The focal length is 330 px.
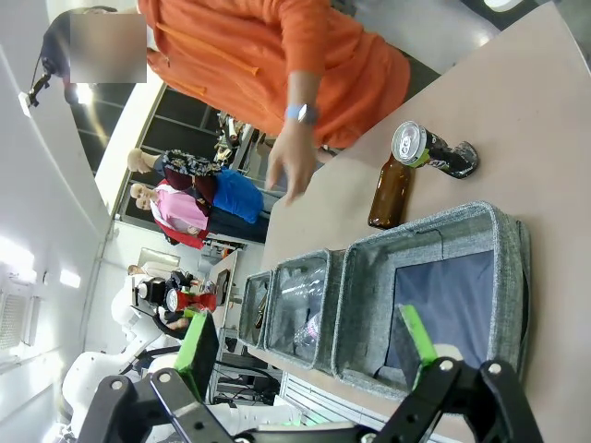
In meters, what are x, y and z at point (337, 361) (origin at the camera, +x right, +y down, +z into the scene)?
(0.064, 0.208, 0.493)

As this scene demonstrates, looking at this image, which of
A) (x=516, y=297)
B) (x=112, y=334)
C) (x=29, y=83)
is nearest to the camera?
(x=516, y=297)

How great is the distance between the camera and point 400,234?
1.456ft

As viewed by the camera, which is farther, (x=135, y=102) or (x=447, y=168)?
(x=135, y=102)

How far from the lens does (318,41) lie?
22.41 inches

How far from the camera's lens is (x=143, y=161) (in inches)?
86.31

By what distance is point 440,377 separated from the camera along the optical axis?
9.1 cm

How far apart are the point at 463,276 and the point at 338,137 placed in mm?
549

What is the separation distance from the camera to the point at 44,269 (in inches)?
111.23

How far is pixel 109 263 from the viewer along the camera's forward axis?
5333 mm

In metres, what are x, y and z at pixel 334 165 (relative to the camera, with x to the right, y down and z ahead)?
(0.105, -0.171, 0.903)

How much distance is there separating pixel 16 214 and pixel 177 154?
1517 mm

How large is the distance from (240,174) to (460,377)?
2466 millimetres

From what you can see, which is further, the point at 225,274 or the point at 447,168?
the point at 225,274

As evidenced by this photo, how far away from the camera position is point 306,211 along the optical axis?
1016mm

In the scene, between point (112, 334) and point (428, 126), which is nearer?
point (428, 126)

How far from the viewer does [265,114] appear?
2.755 ft

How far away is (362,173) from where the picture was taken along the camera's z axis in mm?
749

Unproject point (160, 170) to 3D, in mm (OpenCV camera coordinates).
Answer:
(-970, -413, 2239)

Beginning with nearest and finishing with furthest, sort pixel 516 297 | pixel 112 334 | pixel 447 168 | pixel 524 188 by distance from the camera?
1. pixel 516 297
2. pixel 524 188
3. pixel 447 168
4. pixel 112 334

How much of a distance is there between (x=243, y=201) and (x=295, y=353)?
5.881 ft

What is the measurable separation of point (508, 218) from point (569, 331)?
145 millimetres

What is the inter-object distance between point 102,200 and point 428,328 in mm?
5529
